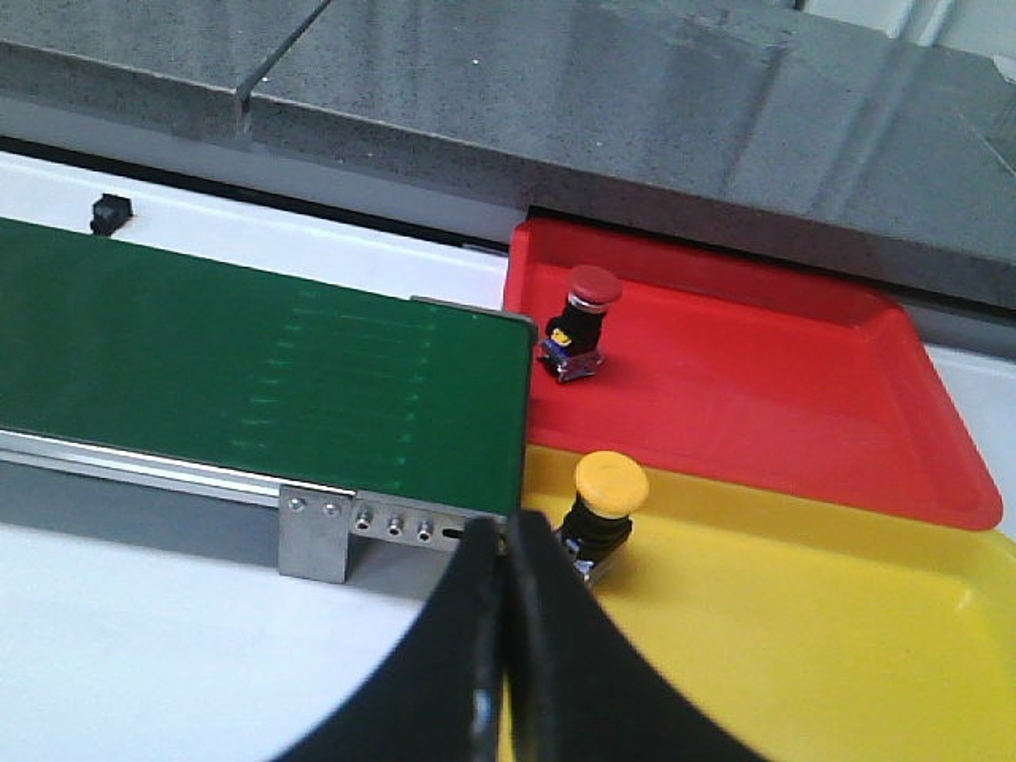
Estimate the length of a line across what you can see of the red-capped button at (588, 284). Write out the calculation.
Physical size ≈ 3.4 cm
Edges: (570, 284), (621, 284)
Apparent size = 621 − 570 = 51 px
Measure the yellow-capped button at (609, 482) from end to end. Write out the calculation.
Physical size ≈ 3.6 cm
Edges: (584, 457), (635, 508)
Apparent size = √((635 − 584)² + (508 − 457)²) = 72 px
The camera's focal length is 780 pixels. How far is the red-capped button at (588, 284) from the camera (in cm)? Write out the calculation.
Distance from the camera = focal length × physical size / apparent size = 780 × 3.4 / 51 = 52.0 cm
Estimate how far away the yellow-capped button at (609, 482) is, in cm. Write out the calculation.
Distance from the camera = focal length × physical size / apparent size = 780 × 3.6 / 72 = 39.0 cm
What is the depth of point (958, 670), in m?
0.424
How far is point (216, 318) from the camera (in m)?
0.423
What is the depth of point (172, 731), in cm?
33.1
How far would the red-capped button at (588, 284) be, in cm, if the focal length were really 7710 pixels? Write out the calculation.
Distance from the camera = focal length × physical size / apparent size = 7710 × 3.4 / 51 = 514.0 cm
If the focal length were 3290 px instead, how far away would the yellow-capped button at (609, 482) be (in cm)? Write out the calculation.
Distance from the camera = focal length × physical size / apparent size = 3290 × 3.6 / 72 = 164.5 cm
